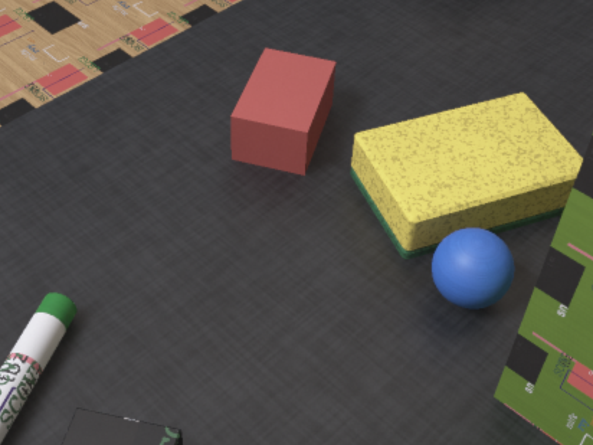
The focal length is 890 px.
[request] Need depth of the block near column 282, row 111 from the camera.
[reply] 496 millimetres.
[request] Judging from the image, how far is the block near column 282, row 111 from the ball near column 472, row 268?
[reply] 144 millimetres.
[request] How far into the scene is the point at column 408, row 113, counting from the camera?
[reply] 551 millimetres.
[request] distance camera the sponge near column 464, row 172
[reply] 471 millimetres.
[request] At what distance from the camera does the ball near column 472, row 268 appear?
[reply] 422 millimetres.
